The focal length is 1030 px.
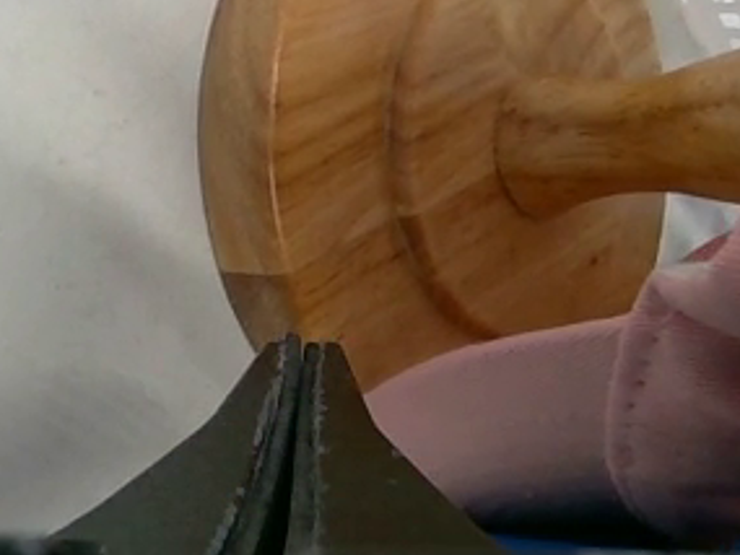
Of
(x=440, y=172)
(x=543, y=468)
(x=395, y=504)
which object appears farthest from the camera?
(x=440, y=172)

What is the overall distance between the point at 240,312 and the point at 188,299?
12mm

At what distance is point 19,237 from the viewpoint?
17.5 centimetres

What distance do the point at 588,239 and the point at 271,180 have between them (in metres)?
0.10

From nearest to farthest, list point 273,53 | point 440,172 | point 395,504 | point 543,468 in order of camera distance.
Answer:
1. point 395,504
2. point 543,468
3. point 273,53
4. point 440,172

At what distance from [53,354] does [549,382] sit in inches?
3.43

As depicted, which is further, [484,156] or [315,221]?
[484,156]

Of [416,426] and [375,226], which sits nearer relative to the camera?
[416,426]

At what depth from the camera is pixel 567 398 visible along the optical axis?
0.15 m

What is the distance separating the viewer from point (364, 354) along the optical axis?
8.21 inches

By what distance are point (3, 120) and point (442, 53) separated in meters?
0.09

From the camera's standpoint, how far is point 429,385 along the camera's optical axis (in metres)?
0.17

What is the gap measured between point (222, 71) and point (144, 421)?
2.72 inches

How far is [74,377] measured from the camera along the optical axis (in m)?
0.18

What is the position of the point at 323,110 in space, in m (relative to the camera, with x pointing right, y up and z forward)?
(-0.009, 0.032, 0.196)

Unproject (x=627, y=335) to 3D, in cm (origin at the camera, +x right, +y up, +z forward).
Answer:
(3.4, -0.8, 13.8)

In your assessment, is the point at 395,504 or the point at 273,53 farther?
the point at 273,53

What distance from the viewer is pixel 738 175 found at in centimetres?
19.3

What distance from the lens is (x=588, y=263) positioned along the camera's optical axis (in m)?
0.26

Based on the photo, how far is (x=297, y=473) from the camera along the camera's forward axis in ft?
0.31

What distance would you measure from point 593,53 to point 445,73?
5.8 cm

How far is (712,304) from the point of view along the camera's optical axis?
0.372 feet

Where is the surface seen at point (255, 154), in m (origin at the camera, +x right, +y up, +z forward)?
(-0.021, 0.023, 0.190)
